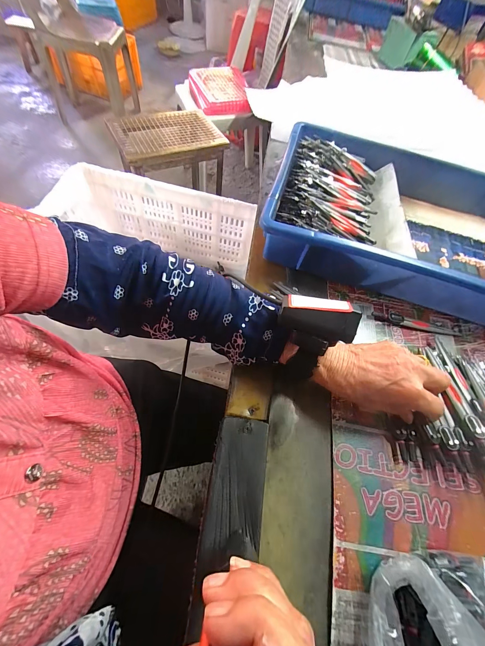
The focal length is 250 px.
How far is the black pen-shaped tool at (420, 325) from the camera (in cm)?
34.8
